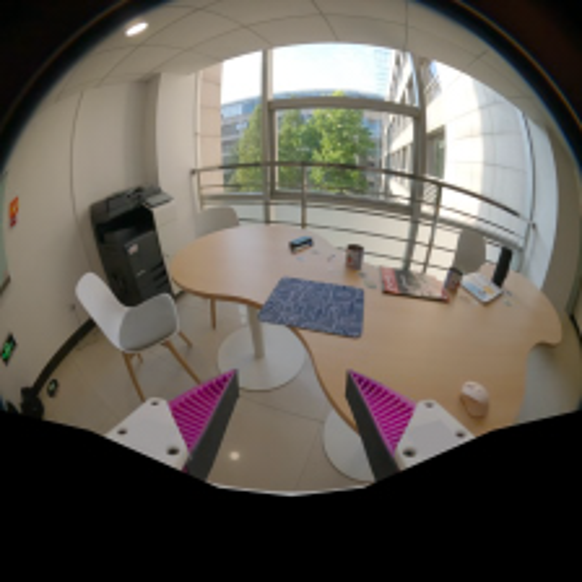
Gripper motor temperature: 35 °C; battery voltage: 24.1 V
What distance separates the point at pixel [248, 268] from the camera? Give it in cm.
91.4cm
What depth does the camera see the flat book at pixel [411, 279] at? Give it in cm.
82.9cm
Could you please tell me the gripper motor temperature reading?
It is 35 °C.
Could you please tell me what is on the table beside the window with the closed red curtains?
The window has no red curtains.
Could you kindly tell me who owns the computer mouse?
Sorry, I can't tell from the photo.
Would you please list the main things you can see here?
I can see a wooden table, chairs, a black printer, a patterned mat, cups, a computer mouse, a large window with a railing, and two gripper fingers.
